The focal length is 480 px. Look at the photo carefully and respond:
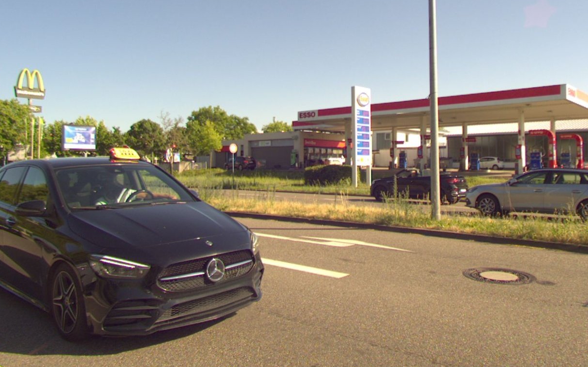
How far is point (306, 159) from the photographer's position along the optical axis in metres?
56.4

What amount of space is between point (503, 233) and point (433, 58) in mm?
3633

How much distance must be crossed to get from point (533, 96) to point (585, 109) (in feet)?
29.2

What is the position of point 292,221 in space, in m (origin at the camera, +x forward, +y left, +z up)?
(11.37, 0.02, -0.85)

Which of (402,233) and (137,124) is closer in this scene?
(402,233)

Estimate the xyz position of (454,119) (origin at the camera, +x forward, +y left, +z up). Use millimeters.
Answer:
(43172, -14536, 5654)

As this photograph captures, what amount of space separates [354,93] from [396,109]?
28.8 ft

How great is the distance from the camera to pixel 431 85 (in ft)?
31.8

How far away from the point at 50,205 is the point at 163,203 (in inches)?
40.5

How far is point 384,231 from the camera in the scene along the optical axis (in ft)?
31.9

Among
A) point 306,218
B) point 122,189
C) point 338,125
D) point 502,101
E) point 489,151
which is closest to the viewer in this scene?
point 122,189

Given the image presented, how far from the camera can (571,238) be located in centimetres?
775

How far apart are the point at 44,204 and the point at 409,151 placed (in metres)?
61.2

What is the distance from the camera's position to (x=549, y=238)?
7.99 m

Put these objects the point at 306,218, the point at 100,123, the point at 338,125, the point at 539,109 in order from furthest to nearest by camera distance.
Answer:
the point at 100,123, the point at 338,125, the point at 539,109, the point at 306,218

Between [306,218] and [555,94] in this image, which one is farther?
[555,94]

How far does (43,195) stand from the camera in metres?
5.19

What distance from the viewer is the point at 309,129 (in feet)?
175

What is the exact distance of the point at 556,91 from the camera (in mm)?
30483

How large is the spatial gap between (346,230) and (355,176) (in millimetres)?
21199

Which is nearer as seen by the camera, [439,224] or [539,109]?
[439,224]

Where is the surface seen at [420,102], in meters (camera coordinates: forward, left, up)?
(36.89, -9.85, 6.12)

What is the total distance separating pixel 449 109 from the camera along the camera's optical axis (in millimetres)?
35450
